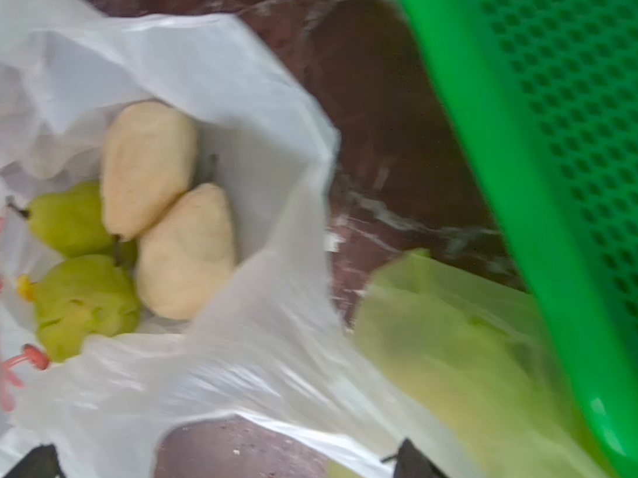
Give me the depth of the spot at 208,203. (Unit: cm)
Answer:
24.5
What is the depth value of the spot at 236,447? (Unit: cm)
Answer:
28.6
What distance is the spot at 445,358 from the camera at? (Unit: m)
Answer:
0.199
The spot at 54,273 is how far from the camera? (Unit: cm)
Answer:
23.0
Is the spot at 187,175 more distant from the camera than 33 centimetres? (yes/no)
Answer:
no
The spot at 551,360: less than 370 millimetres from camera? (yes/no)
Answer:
yes
